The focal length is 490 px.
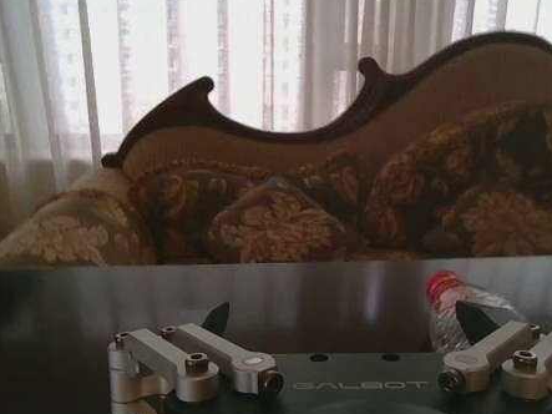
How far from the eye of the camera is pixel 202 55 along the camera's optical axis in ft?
7.08

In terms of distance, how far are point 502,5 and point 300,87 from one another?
101.9 centimetres

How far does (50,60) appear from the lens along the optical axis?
2132 mm

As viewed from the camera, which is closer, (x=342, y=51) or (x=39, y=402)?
(x=39, y=402)

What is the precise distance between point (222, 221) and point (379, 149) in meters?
0.59

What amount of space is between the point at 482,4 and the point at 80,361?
7.789ft

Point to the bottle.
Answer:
(449, 298)

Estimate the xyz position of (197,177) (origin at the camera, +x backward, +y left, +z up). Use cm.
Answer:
(-147.4, 22.9, 8.7)

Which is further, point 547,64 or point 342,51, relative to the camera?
point 342,51

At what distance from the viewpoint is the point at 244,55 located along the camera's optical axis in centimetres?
217.3

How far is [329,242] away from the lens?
1.32 meters

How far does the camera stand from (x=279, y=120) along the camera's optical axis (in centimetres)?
227.3

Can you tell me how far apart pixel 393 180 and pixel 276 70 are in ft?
3.16

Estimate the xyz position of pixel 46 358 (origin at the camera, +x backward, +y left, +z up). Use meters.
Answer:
(-0.349, 0.155, -0.103)

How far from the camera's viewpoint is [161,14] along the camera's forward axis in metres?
2.10

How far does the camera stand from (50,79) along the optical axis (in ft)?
7.07

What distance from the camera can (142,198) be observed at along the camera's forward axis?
145.6cm

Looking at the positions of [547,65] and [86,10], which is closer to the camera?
[547,65]
